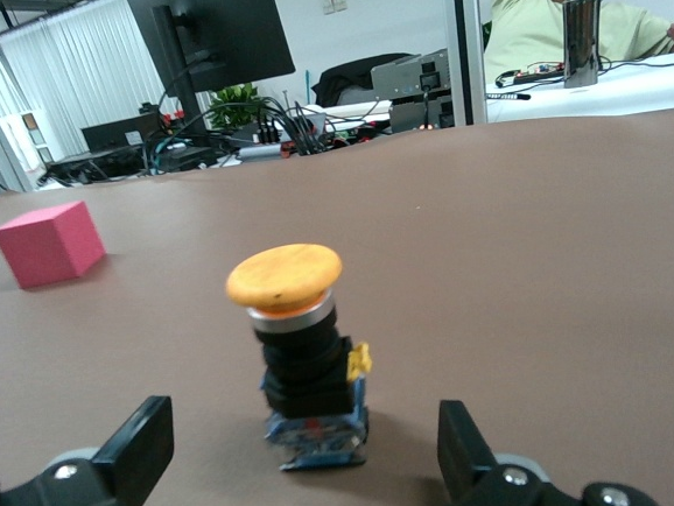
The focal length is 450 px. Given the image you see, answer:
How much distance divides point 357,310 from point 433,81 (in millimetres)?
553

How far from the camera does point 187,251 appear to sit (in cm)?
42.2

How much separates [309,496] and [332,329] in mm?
60

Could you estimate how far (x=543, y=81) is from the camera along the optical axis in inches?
43.00

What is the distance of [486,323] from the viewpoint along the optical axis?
0.731 ft

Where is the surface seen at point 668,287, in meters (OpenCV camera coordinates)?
(0.162, 0.017, 0.220)

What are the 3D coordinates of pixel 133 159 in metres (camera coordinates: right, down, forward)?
(-0.483, -0.223, 1.065)

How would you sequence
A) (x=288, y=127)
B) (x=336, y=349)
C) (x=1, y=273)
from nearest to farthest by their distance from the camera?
(x=336, y=349), (x=1, y=273), (x=288, y=127)

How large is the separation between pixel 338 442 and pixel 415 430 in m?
0.032

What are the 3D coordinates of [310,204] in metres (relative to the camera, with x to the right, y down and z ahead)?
(-0.028, -0.051, 0.477)

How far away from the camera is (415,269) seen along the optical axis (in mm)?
292

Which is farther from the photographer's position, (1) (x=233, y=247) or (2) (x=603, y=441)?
(1) (x=233, y=247)

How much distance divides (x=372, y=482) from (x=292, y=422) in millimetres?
34

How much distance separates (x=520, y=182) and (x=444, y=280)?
7.32 inches

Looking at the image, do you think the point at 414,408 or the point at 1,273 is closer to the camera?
the point at 414,408

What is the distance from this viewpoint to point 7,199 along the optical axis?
39.55 inches

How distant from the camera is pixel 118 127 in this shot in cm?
115.5

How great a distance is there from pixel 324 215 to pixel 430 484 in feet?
1.018

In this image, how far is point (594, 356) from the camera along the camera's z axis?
0.187 meters

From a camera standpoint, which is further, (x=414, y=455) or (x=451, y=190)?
(x=451, y=190)

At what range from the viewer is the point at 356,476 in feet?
0.516

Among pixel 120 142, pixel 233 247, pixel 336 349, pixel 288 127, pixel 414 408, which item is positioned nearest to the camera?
pixel 336 349

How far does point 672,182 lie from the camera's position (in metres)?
0.335
